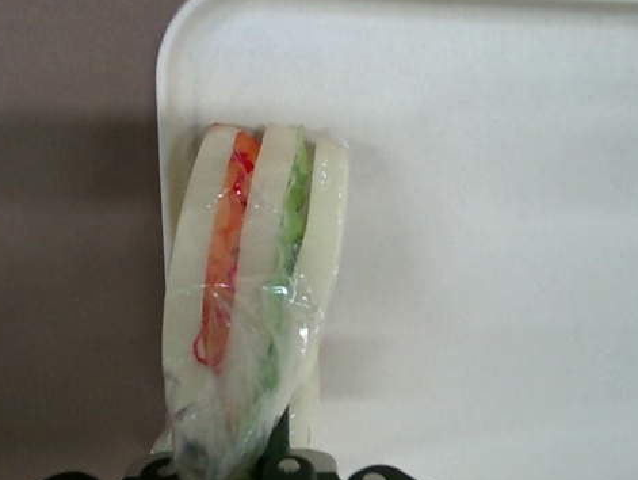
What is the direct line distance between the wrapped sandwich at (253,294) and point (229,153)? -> 2.2 in
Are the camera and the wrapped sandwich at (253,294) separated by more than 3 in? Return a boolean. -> true
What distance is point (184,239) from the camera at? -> 5.9 in
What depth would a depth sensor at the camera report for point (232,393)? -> 4.8 in
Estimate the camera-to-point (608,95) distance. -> 7.7 in
